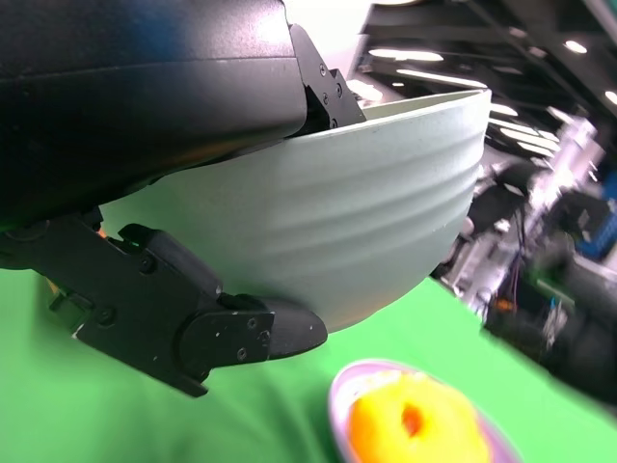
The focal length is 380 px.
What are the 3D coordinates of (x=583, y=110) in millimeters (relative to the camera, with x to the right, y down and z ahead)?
(3314, -1503, 4622)

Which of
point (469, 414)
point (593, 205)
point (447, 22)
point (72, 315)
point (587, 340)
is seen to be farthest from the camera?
point (447, 22)

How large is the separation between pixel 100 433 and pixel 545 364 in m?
0.312

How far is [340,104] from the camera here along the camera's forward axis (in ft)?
0.352

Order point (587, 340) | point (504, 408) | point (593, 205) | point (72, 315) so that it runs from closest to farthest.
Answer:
point (72, 315)
point (587, 340)
point (504, 408)
point (593, 205)

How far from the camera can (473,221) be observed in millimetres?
2052

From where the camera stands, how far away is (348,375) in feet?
1.274

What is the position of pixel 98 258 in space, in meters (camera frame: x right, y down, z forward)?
(-0.037, 0.004, 0.064)

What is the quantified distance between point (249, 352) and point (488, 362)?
1.951 feet

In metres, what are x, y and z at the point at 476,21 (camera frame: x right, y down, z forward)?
(1.783, -2.325, 4.142)

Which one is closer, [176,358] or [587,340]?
[176,358]

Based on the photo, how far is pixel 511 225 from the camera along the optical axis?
104.72 inches

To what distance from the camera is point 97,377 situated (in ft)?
0.933

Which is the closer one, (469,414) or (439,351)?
(469,414)

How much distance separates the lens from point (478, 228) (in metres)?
2.019

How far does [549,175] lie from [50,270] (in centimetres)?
249.7

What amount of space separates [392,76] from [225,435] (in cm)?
560.3

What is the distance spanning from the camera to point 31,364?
10.69 inches

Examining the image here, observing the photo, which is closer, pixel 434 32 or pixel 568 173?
pixel 568 173

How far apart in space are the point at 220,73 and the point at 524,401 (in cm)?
60.1

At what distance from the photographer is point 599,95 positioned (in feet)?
14.466

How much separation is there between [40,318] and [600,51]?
510.0 cm

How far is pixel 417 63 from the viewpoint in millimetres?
5091
